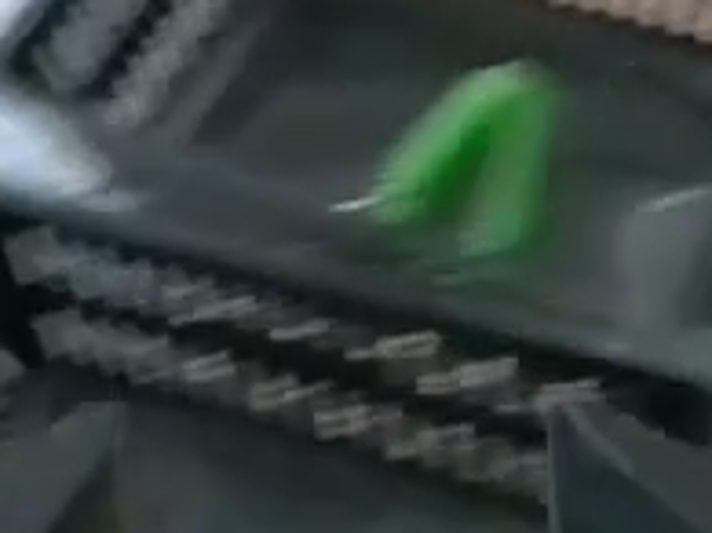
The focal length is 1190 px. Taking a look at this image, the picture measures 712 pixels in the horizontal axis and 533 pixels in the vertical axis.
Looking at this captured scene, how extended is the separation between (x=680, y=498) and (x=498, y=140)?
18.6cm

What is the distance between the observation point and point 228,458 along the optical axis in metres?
0.245

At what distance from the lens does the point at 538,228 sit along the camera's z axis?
0.875ft

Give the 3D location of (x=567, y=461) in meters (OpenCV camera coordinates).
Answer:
(0.018, 0.017, 0.105)

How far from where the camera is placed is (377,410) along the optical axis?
0.226 metres

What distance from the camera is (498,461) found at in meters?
0.225

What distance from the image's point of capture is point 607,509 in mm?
96

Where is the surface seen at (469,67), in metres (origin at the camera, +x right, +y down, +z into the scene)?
(0.027, -0.049, 0.293)

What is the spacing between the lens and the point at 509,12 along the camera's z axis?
0.969ft

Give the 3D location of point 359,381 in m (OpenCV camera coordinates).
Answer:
(0.000, 0.021, 0.223)

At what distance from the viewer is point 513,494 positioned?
230 mm

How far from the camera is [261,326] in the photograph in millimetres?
221

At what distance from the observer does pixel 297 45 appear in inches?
11.89
